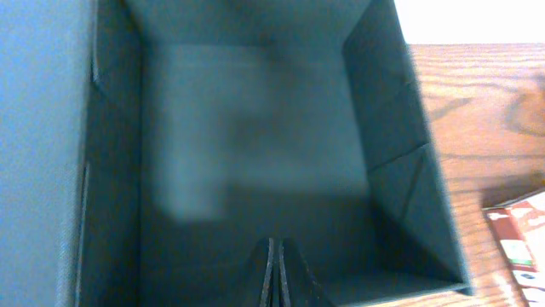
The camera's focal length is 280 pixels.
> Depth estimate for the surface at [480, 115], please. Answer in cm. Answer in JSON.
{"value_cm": 27.2}
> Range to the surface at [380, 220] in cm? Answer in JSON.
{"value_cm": 21.0}
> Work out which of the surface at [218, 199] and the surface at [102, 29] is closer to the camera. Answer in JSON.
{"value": "surface at [102, 29]"}
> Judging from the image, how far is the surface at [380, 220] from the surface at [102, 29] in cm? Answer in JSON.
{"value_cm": 21.8}
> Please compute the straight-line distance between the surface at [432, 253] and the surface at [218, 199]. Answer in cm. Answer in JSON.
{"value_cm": 14.3}
